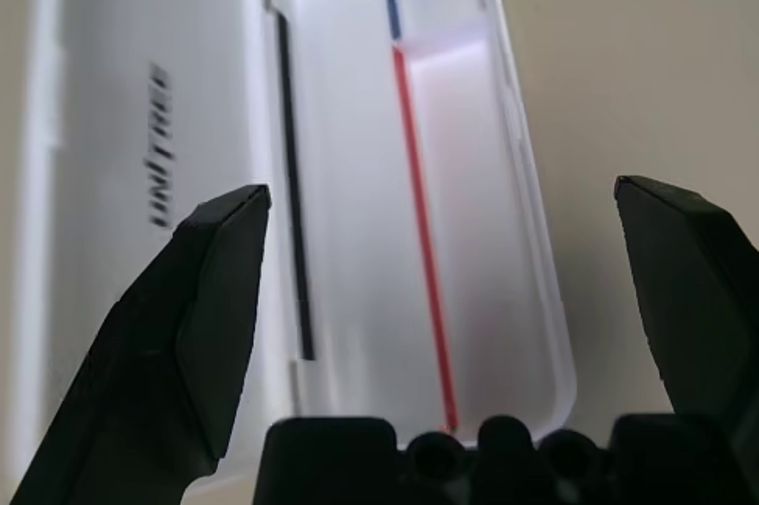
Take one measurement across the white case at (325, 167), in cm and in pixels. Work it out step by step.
Physical size ≈ 14.6 cm
Opposite edges: (24, 152), (535, 178)
Size in pixels = √((535 − 24)² + (178 − 152)²) = 512 px
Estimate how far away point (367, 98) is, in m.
0.228
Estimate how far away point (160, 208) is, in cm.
18.1
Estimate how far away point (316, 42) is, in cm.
24.1
